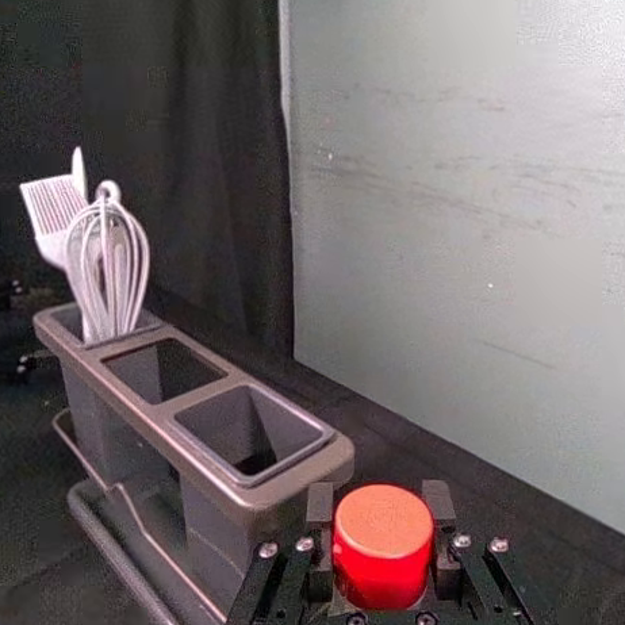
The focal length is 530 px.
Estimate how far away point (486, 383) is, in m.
0.809
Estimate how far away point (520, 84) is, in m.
0.654
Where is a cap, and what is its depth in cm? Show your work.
Pixel: (383, 540)
Edge pixels: (332, 547), (433, 547)
Size in pixels = 433 - 332 = 101 px
Real size: about 2.6 cm
Distance from the camera = focal length * real size / size in pixels = 530 * 2.6 / 101 = 13.6 cm
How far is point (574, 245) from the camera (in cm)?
66.3
